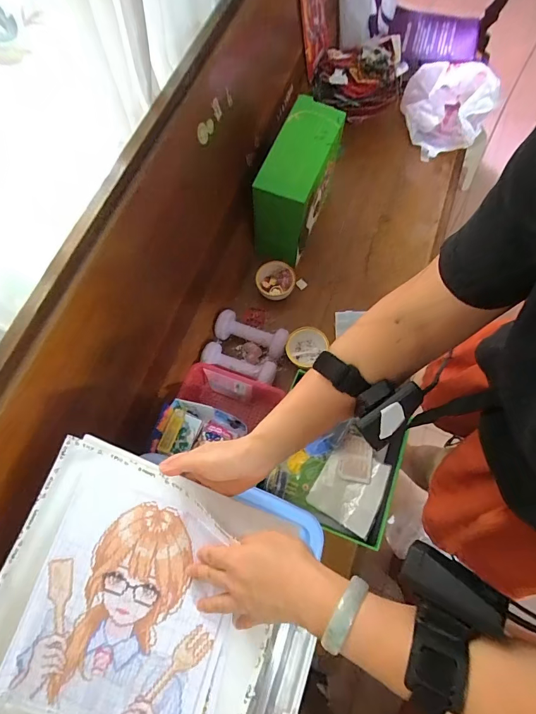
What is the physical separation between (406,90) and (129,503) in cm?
133.1

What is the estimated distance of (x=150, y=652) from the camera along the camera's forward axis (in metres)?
0.385

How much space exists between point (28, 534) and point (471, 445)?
580 mm

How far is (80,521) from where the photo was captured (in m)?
0.425

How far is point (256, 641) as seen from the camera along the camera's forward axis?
38.1 centimetres

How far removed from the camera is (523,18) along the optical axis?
4.173ft

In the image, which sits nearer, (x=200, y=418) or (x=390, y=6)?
(x=200, y=418)

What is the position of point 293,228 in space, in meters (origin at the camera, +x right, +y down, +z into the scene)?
(0.061, -0.307, 0.900)

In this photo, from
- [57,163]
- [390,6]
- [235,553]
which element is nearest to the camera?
[235,553]

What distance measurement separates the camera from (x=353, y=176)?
3.662 feet

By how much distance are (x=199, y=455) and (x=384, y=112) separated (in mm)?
1193

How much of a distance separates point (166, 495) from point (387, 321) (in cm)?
30.2

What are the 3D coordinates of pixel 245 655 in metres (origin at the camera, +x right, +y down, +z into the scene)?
(-0.023, 0.301, 0.380)

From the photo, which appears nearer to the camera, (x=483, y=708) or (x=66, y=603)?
(x=483, y=708)

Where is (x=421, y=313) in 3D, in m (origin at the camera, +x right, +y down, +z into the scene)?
(0.140, -0.039, 0.343)

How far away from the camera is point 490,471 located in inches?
19.15

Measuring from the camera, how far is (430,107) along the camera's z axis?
3.684ft

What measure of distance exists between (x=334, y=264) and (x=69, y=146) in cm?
66.8

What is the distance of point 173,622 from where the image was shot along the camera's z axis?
1.287ft

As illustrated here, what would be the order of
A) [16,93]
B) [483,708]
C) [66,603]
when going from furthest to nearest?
[16,93], [66,603], [483,708]

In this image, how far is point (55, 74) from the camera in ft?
2.025

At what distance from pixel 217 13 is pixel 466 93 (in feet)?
2.345

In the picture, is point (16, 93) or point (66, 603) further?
point (16, 93)
